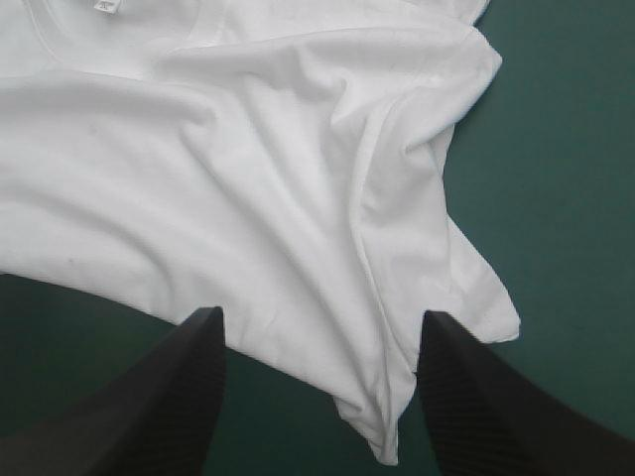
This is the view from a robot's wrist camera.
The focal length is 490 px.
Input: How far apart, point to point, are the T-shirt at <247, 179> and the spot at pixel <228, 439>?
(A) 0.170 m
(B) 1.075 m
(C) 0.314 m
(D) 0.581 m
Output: (A)
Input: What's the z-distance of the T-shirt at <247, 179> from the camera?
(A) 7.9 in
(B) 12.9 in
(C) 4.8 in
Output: (B)
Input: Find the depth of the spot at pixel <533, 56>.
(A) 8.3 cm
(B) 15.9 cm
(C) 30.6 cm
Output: (C)
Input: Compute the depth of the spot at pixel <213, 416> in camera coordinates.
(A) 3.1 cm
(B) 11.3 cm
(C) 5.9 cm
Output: (B)
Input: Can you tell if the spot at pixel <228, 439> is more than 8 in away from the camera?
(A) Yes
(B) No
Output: (A)
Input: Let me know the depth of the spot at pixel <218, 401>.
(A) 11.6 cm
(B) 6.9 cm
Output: (A)
